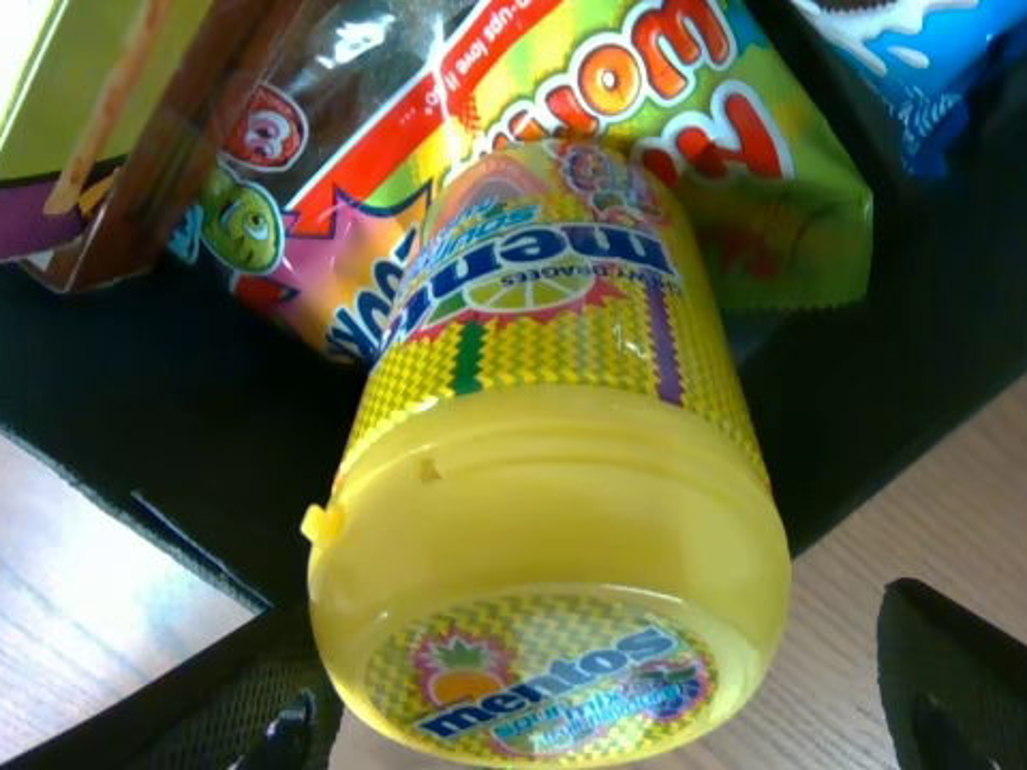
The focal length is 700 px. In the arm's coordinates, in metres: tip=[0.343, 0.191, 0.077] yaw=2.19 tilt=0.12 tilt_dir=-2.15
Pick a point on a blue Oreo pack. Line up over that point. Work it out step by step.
Blue Oreo pack: pixel (925, 45)
Going straight down, the gripper lands at: (602, 636)
Offset right in the picture ≈ 0.048 m
Offset up in the picture ≈ 0.080 m
Picture right, in the arm's axes = (cos(yaw), sin(yaw)) = (cos(2.19), sin(2.19)) = (-0.580, 0.814)
Picture up, in the arm's axes = (-sin(yaw), cos(yaw)) = (-0.814, -0.580)
Move = offset right * picture right + offset up * picture up = 0.048 * (-0.580, 0.814) + 0.080 * (-0.814, -0.580) = (-0.093, -0.007) m
Goal = tip + move = (0.343, 0.191) + (-0.093, -0.007) = (0.250, 0.184) m
Length of the move = sqrt((-0.093)^2 + (-0.007)^2) = 0.093 m
Lined up to begin with (within 0.02 m)? 0.093 >= 0.02, so no
